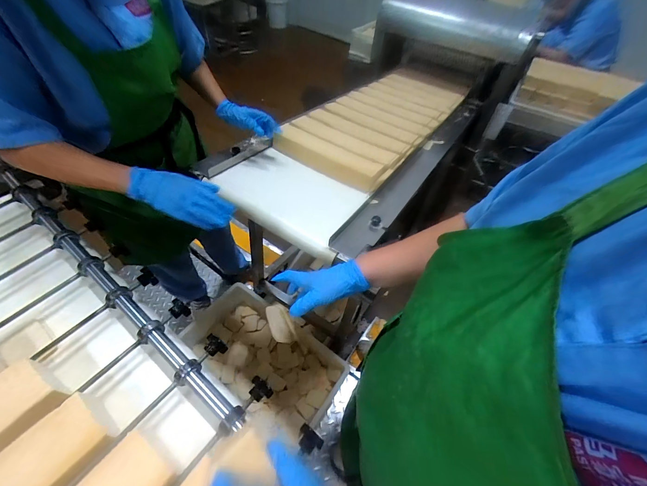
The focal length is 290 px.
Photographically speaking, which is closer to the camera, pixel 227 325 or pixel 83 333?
pixel 83 333

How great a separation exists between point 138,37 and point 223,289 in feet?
4.054

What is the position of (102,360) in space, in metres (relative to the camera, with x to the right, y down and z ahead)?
(-0.360, 0.191, 0.480)

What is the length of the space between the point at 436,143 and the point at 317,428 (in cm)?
122.4

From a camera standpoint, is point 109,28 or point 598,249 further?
point 109,28

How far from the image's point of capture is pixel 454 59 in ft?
4.386

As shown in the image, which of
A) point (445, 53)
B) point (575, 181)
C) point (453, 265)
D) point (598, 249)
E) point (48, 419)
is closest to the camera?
point (598, 249)

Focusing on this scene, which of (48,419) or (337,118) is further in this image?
(337,118)

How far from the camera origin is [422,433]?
220 millimetres

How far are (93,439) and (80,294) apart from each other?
26.6 cm

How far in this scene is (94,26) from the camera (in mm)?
496

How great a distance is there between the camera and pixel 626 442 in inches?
5.47

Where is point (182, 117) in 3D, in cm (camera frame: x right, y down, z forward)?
(-38.6, -34.5, 80.8)

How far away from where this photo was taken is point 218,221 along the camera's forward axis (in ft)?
1.912

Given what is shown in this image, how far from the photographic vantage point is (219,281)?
5.192ft

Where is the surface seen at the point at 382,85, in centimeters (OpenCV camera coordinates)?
(26.2, -70.5, 131.8)

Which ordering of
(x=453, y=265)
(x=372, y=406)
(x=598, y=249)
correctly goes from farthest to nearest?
(x=372, y=406), (x=453, y=265), (x=598, y=249)

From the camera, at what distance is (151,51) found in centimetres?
57.8

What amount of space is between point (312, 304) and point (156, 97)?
0.537 metres

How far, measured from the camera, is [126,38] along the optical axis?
53.1cm

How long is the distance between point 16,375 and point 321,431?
106.2 centimetres

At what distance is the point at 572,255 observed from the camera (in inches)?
7.79

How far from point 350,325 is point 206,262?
876 mm
